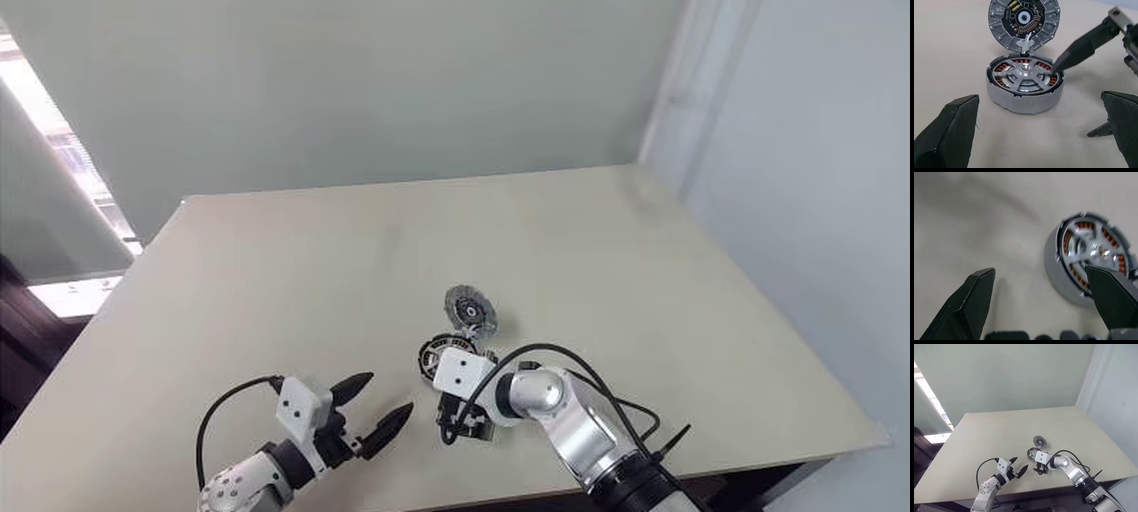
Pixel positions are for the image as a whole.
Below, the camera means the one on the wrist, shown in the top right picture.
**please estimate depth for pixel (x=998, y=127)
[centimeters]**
17.1 centimeters

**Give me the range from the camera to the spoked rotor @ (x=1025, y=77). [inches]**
7.6 inches

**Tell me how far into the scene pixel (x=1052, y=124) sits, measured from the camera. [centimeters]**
18.1 centimeters

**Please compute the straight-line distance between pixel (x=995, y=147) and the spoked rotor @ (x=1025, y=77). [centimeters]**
7.5 centimeters

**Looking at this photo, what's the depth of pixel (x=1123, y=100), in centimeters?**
8.6 centimeters

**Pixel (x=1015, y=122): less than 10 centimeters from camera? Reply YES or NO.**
NO

